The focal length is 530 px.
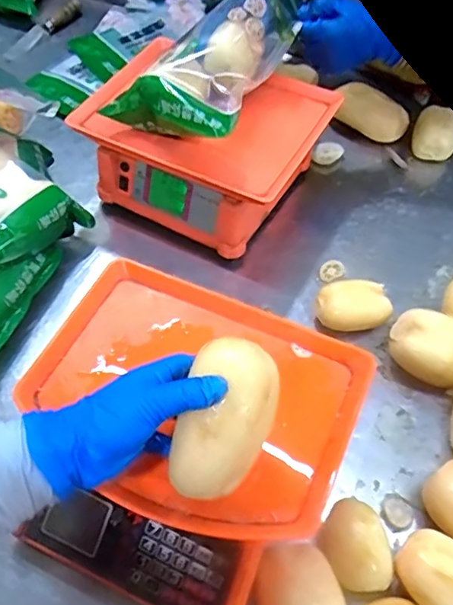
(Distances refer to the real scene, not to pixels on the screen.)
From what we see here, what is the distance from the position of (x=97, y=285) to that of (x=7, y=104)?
378 mm

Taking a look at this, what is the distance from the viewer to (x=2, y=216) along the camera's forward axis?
65.2 centimetres

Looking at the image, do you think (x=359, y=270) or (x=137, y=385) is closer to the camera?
(x=137, y=385)

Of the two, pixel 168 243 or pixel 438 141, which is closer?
pixel 168 243

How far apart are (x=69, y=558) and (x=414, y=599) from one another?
0.31 meters

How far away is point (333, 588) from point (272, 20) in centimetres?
66.7

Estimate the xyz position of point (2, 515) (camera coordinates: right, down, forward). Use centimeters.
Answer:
(-14.6, 13.9, 33.5)

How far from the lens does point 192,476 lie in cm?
37.7

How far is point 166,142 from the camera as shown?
27.88 inches

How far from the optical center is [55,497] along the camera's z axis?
0.35 m

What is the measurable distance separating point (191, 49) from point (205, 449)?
521mm

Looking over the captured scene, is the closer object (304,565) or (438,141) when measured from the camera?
(304,565)

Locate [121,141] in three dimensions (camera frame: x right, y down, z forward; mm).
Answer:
(-140, -213, 723)

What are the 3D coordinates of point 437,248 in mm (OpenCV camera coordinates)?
(296, -75, 771)

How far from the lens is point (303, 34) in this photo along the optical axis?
73.7cm

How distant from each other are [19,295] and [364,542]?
1.537 ft

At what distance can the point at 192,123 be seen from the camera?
0.65 meters

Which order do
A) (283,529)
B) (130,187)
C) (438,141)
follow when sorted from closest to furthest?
(283,529) < (130,187) < (438,141)

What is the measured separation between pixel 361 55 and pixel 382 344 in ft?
1.30

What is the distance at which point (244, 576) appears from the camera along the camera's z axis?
43.0 centimetres

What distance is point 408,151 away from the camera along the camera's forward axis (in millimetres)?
926

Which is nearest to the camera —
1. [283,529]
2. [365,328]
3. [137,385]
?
[137,385]

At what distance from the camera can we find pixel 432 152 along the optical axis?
2.864ft
